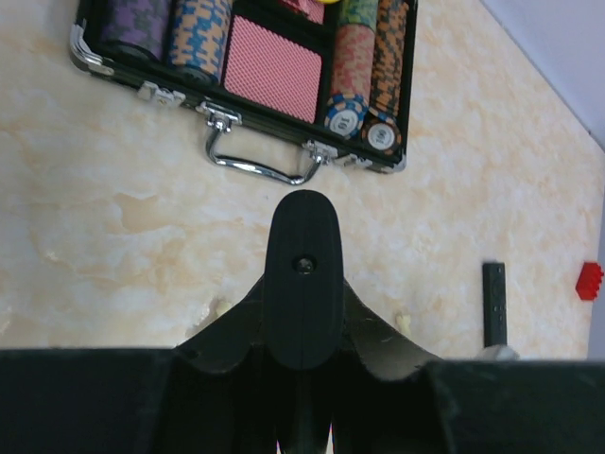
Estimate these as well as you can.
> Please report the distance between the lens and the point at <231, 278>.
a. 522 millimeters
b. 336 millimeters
b
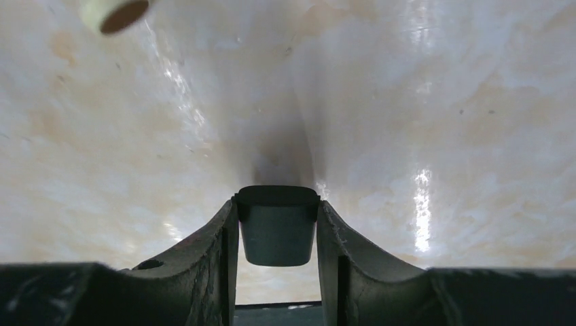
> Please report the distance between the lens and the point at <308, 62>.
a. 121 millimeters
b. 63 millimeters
a
